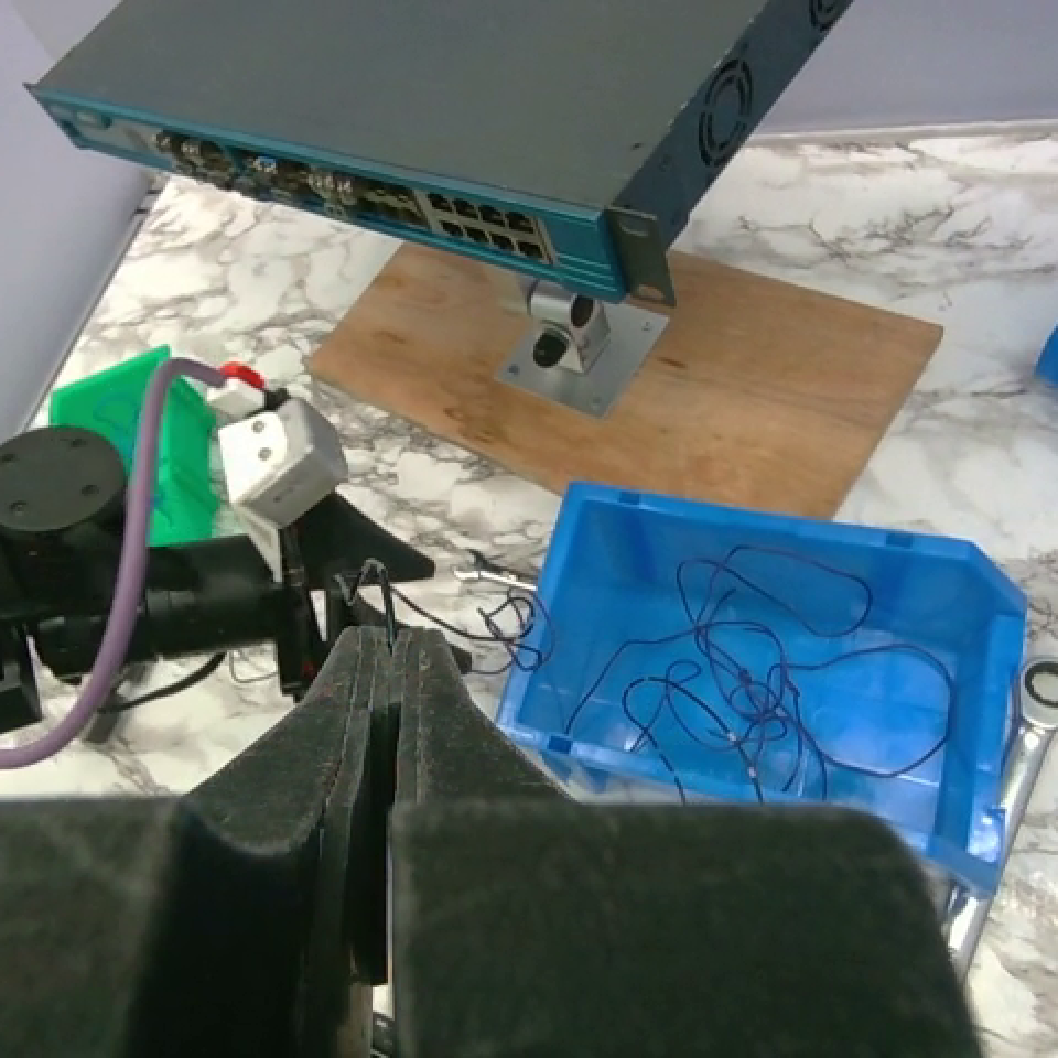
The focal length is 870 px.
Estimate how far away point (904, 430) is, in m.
0.564
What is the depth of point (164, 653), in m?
0.401
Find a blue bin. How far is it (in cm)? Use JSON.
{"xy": [827, 662], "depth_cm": 51.0}
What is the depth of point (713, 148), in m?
0.323
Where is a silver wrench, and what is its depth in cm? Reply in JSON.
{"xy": [1052, 682], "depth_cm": 47.0}
